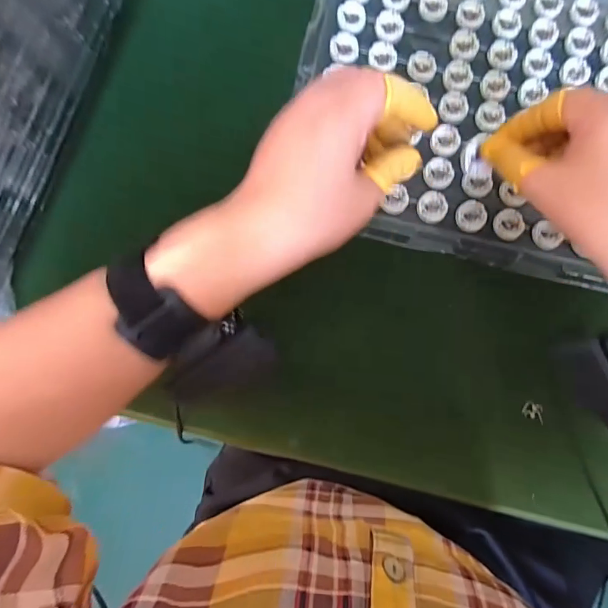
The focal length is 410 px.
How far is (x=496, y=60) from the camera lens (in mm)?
326

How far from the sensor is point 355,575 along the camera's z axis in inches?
8.66

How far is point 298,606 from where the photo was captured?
19.7cm

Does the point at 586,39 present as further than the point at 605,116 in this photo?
Yes

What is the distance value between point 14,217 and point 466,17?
14.94 inches

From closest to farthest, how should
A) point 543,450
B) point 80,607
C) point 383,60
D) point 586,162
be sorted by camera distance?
point 586,162, point 80,607, point 543,450, point 383,60

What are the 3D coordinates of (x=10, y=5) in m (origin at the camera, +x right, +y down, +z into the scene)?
(-0.168, -0.174, 0.261)

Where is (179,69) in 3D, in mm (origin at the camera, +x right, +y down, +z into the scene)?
(-115, -225, 411)

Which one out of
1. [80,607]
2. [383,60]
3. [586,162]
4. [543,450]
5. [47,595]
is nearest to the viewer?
[47,595]

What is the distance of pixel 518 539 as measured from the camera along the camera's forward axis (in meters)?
0.425

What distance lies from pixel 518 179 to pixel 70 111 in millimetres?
315

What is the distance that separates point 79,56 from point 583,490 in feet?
1.598

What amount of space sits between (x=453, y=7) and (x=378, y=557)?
1.345 ft

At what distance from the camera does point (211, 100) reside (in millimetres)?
447

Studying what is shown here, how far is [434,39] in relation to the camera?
33.2cm

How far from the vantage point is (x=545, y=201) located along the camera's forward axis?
216 mm

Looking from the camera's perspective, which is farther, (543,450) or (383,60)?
(383,60)

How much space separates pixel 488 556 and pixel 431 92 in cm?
41.8

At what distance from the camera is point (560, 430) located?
11.73 inches

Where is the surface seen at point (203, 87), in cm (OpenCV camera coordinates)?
(-9.8, -22.1, 43.6)

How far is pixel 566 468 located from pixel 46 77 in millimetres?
460

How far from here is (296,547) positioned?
0.229m

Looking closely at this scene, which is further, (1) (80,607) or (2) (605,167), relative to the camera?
(1) (80,607)
